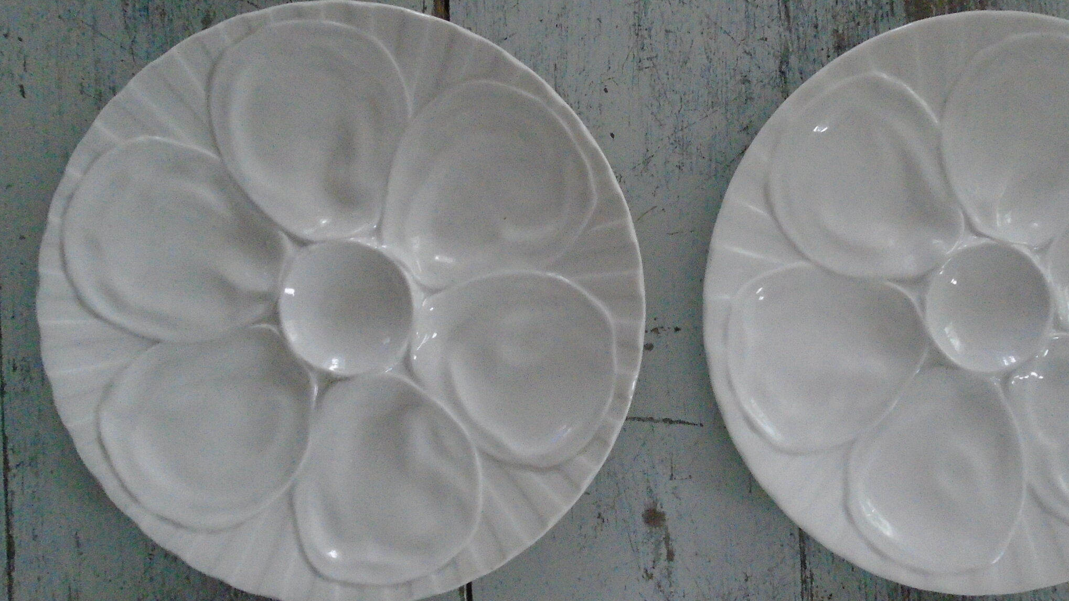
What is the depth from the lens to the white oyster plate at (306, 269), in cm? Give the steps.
Opposite edges: (38, 303), (644, 303)
Real span parallel to the image plane ≈ 25.3 cm
Apparent span = 644 − 38 = 606 px
Focal length ≈ 1020 px
Distance = focal length × real span ÷ apparent span = 1020 × 25.3 ÷ 606 = 42.6 cm
